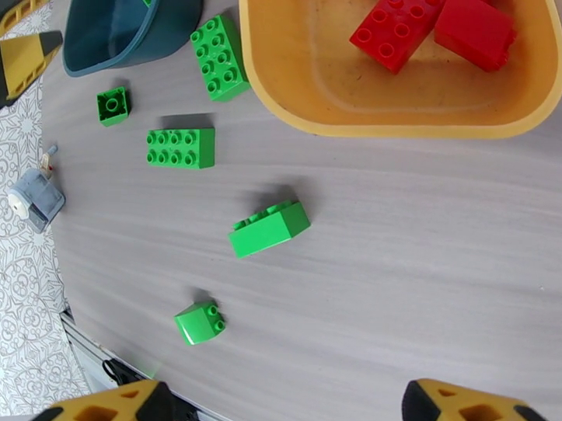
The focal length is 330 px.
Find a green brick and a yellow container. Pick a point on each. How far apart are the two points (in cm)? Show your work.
Green brick: pixel (279, 224), depth: about 20.8 cm
Yellow container: pixel (315, 81), depth: about 19.2 cm
Offset in the image plane: about 9.4 cm
Depth offset = 20.8 - 19.2 = 1.6 cm
Straight-line distance = sqrt(offset in the image plane^2 + depth offset^2) = sqrt(9.4^2 + 1.6^2) = 9.5 cm
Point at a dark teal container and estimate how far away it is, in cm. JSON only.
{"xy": [110, 33], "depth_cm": 26.0}
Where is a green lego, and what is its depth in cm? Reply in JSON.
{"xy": [173, 148], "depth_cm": 24.7}
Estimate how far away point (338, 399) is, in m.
0.27
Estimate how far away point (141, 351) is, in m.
0.41
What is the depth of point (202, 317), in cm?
28.8
